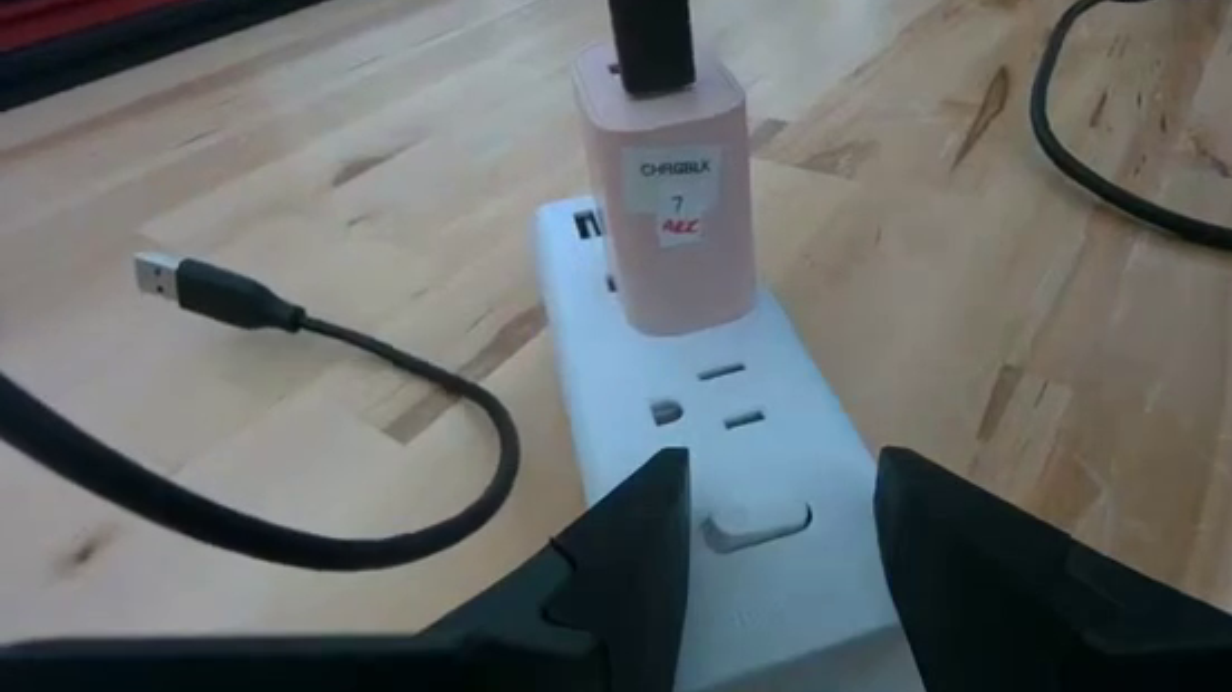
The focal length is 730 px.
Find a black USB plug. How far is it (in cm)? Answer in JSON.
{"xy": [648, 12], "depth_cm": 11.5}
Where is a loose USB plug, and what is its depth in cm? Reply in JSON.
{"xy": [181, 284], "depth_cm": 19.8}
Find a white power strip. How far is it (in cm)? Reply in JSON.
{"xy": [726, 431], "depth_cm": 12.2}
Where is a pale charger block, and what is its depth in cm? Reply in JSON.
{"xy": [668, 231], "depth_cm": 12.7}
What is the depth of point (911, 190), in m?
0.249
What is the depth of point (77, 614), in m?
0.148
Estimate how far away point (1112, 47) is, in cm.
33.0
